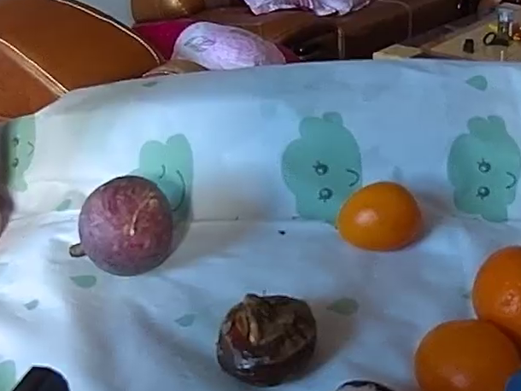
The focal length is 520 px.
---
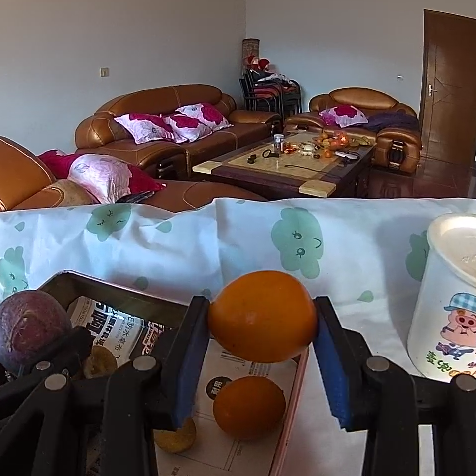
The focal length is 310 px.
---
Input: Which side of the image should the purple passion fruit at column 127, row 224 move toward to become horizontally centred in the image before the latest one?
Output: Right.
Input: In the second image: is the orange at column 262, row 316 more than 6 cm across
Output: No.
